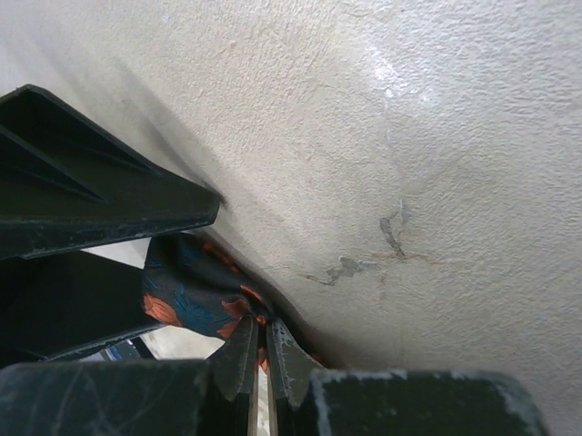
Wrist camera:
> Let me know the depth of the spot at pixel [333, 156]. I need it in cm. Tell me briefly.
Somewhere near 10.7 cm.
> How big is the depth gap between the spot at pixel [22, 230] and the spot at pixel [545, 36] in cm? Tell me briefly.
4.1 cm.
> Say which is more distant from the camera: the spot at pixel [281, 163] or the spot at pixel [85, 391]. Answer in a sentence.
The spot at pixel [281, 163] is more distant.
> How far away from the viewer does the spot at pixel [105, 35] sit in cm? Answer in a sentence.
I'd say 16.4 cm.
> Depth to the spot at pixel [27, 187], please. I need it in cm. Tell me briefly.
About 12.5 cm.
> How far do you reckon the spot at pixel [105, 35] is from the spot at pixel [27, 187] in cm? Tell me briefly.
Close to 7.8 cm.
